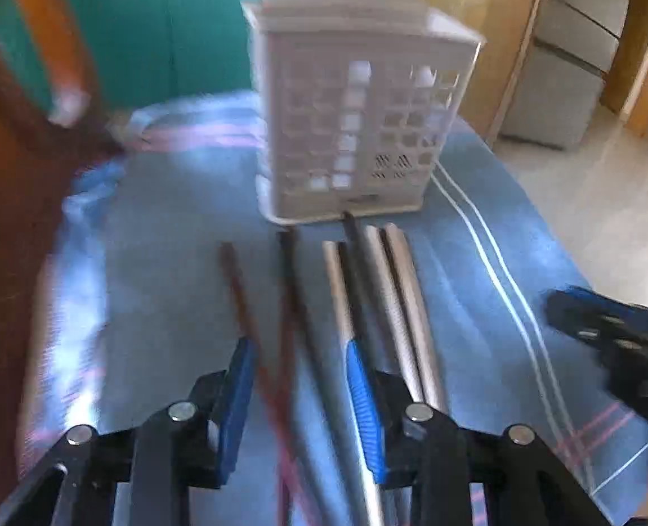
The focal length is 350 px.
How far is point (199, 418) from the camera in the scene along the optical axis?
0.072 m

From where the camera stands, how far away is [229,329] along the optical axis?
18.4 centimetres

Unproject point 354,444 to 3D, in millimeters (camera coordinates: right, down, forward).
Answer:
(16, 90, 155)

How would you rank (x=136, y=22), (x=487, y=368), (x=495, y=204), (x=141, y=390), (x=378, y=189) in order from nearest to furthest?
(x=141, y=390) → (x=487, y=368) → (x=378, y=189) → (x=495, y=204) → (x=136, y=22)

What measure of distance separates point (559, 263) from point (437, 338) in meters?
0.133

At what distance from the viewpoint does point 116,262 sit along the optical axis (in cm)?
20.0

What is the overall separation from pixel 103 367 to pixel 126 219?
11.6cm

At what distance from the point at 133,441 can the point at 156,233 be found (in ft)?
0.591

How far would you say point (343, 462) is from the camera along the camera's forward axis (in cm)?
14.8

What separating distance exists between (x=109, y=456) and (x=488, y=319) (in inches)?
8.07

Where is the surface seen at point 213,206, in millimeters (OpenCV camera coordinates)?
(-80, -41, 241)

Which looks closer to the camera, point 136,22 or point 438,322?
point 438,322

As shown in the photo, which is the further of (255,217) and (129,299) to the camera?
(255,217)

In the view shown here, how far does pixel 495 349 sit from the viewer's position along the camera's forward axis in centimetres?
18.4

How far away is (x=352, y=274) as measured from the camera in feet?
0.702

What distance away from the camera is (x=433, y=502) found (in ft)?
0.163

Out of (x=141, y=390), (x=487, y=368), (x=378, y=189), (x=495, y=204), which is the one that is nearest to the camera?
(x=141, y=390)

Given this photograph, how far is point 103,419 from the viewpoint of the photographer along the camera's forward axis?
0.452 ft

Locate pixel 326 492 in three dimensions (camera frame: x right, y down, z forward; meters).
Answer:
(0.003, 0.109, 0.138)

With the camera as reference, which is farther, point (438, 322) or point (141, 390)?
point (438, 322)

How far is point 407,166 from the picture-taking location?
8.72 inches

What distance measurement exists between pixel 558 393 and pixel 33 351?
0.322 m

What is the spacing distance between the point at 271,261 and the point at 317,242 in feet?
0.111
